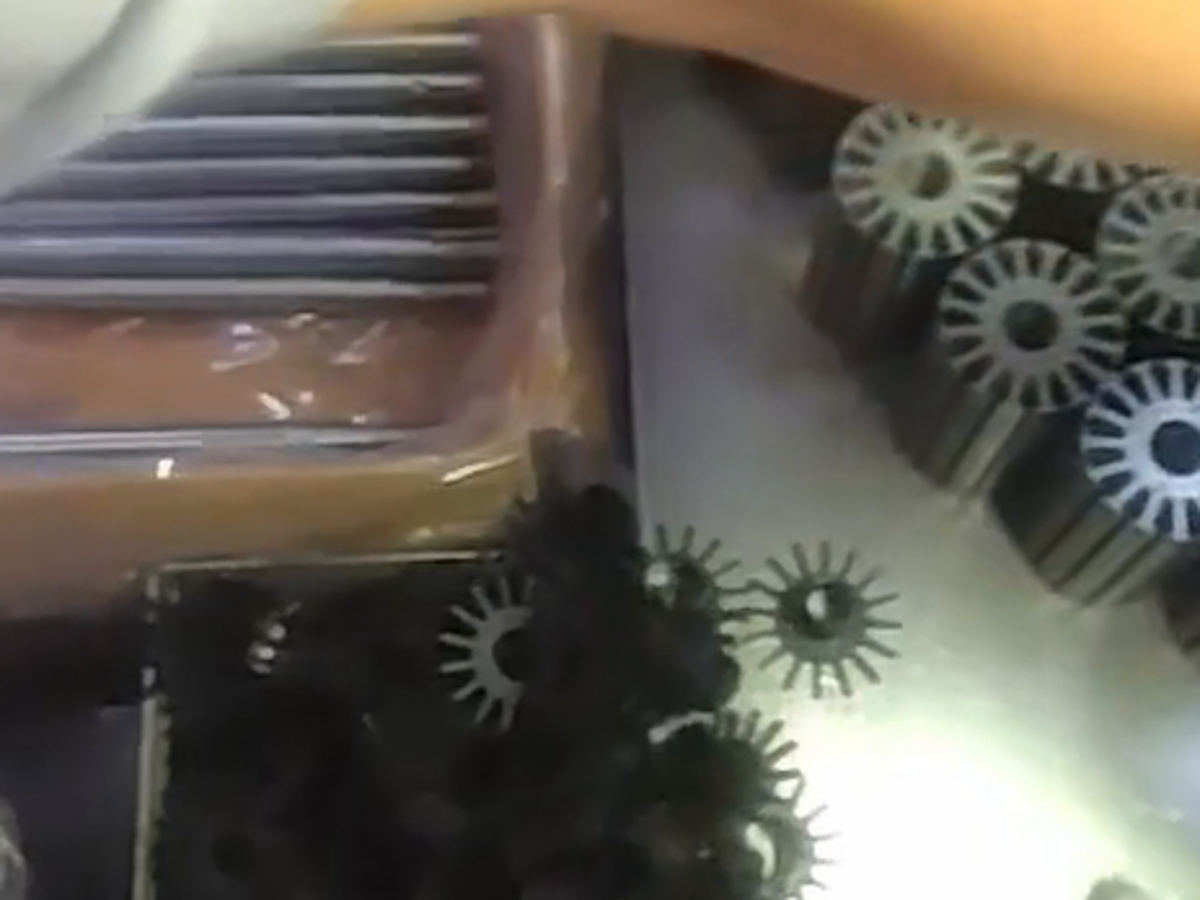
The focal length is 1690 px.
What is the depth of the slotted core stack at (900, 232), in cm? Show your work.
Edges: (913, 113), (859, 357)
Actual size ≈ 7.9 cm
Size in the image = √((913 - 859)² + (357 - 113)²) = 250 px
Depth = focal length · actual size / size in the image = 1690 · 7.9 / 250 = 53.4 cm
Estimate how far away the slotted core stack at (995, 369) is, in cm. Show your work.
Edges: (901, 446), (1097, 265)
Actual size ≈ 8.2 cm
Size in the image = √((1097 - 901)² + (446 - 265)²) = 267 px
Depth = focal length · actual size / size in the image = 1690 · 8.2 / 267 = 51.9 cm
